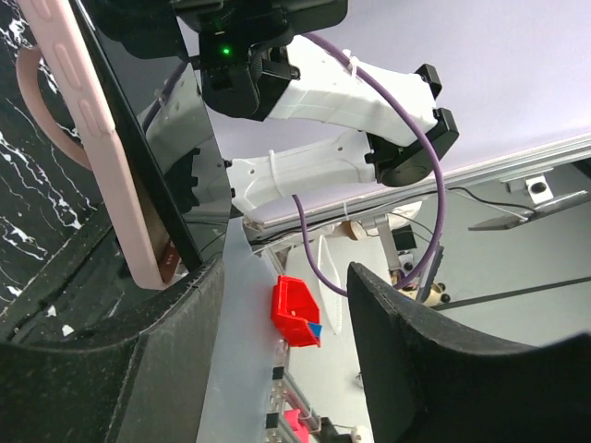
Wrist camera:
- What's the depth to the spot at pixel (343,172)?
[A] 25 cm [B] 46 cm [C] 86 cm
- [B]
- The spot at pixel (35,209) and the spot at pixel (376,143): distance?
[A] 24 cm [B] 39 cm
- [B]
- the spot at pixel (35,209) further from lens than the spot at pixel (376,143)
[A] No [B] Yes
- [A]
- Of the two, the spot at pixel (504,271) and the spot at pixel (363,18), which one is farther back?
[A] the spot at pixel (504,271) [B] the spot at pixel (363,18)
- [A]
